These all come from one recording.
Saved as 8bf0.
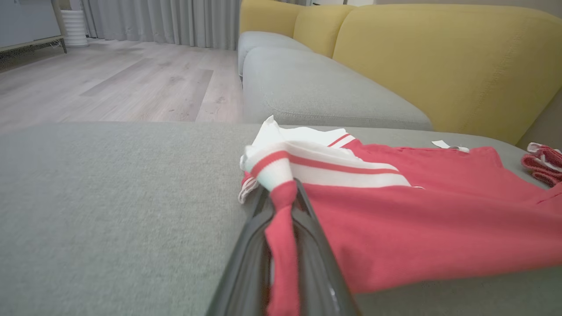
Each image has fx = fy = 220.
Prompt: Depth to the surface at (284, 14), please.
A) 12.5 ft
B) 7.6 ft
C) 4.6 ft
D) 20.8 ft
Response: B

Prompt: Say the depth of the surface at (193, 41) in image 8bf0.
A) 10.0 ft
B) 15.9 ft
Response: A

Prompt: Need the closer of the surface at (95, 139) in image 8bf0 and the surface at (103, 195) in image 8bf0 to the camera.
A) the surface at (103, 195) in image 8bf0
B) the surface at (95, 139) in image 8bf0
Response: A

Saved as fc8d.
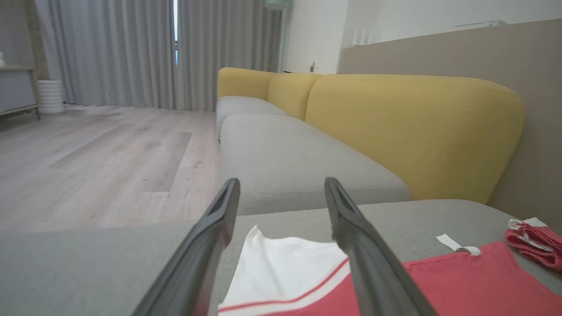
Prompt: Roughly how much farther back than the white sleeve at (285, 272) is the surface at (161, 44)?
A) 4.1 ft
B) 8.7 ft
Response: B

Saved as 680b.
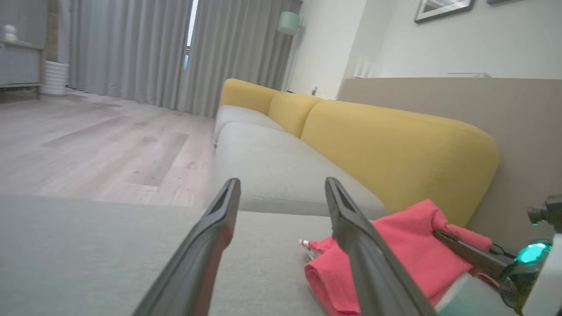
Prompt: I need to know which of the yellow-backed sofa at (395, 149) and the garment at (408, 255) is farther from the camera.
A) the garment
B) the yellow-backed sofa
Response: B

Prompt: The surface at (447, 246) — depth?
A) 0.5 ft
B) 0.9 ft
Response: B

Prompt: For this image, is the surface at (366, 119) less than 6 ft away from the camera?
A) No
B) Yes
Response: B

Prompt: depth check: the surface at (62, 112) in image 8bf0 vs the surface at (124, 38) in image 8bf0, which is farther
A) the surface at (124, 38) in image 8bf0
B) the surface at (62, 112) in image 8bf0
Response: A

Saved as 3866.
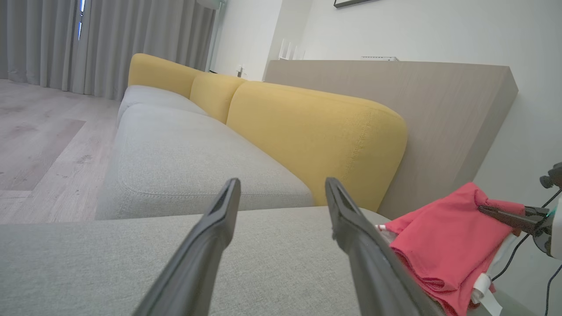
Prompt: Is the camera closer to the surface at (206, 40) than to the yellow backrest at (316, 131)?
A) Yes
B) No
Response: B

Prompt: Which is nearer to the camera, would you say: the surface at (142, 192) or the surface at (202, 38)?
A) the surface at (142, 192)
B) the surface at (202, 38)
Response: A

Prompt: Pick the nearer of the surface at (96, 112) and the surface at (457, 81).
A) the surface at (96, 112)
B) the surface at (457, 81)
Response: B

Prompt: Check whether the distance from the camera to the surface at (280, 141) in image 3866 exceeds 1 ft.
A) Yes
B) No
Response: A

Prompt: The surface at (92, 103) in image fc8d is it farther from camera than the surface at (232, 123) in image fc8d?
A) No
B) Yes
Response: B

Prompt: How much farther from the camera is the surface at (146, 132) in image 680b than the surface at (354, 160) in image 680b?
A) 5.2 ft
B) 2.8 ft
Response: B

